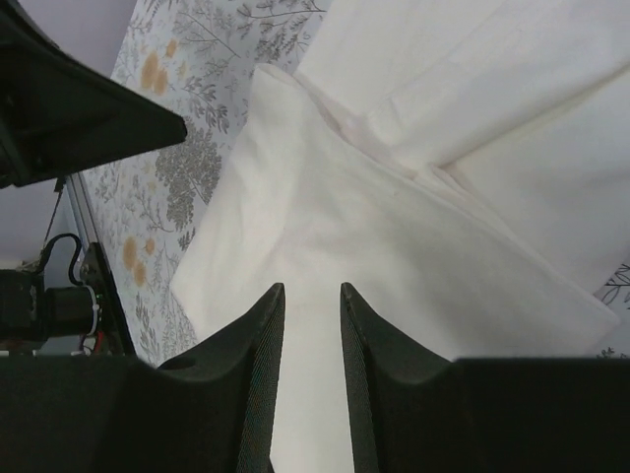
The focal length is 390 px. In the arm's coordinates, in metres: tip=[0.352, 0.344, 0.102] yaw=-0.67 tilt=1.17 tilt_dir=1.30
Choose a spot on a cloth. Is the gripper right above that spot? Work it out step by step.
Cloth: pixel (307, 214)
Where the gripper would land: (413, 292)
Gap right in the picture ≈ -0.072 m
Gap up in the picture ≈ 0.053 m
Picture right, in the arm's axes = (cos(yaw), sin(yaw)) = (cos(-0.67), sin(-0.67)) = (0.784, -0.621)
Picture up, in the arm's axes = (-sin(yaw), cos(yaw)) = (0.621, 0.784)
Move = gap right × picture right + gap up × picture up = -0.072 × (0.784, -0.621) + 0.053 × (0.621, 0.784) = (-0.024, 0.086) m
Goal = tip + move = (0.352, 0.344) + (-0.024, 0.086) = (0.328, 0.430) m
Distance to move = √((-0.024)² + 0.086²) = 0.089 m
Lined up (within 0.02 m)? 0.089 ≥ 0.02, so no
